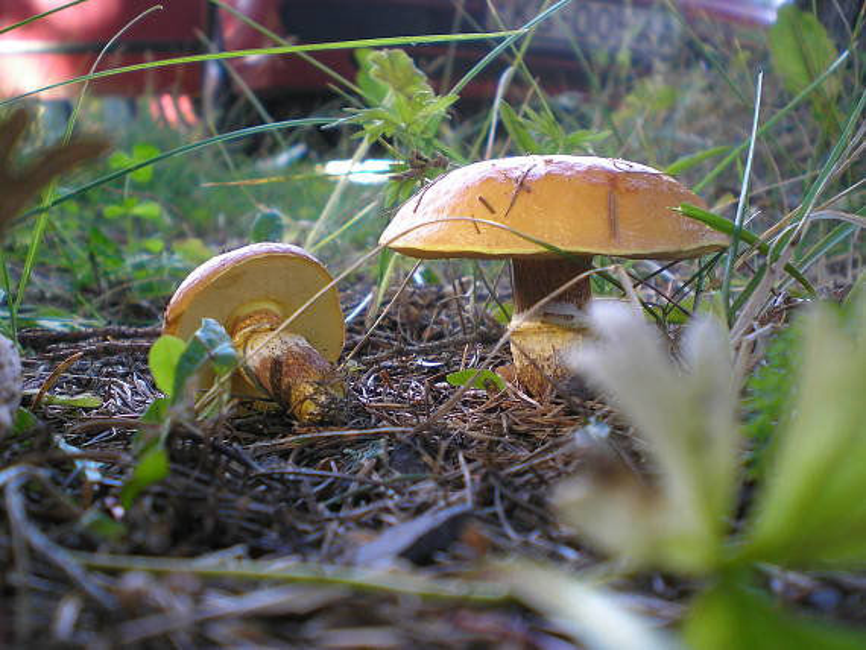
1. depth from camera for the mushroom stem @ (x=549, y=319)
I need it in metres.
0.272
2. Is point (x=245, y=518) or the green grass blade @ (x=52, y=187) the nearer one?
point (x=245, y=518)
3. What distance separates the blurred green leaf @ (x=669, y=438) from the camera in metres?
0.146
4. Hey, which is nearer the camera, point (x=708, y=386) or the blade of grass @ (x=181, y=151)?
point (x=708, y=386)
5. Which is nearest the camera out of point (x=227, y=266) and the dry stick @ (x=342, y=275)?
dry stick @ (x=342, y=275)
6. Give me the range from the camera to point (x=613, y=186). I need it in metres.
0.246
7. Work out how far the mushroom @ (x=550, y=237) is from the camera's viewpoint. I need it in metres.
0.239
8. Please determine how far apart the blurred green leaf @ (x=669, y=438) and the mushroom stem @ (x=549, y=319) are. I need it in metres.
0.127
